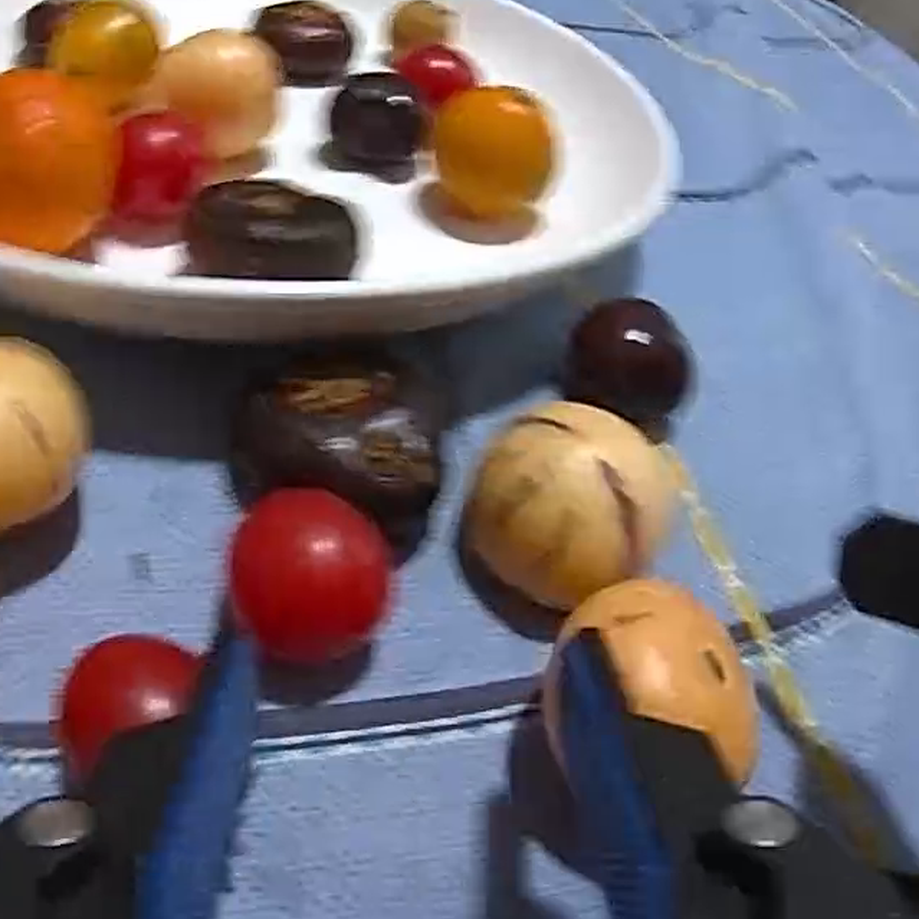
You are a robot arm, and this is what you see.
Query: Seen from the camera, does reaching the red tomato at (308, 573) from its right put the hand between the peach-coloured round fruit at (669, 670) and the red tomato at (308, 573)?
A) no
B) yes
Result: B)
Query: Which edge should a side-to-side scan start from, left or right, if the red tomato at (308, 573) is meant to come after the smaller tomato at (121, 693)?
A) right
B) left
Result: B)
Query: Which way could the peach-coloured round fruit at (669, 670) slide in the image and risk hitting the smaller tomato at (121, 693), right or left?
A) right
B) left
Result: B)
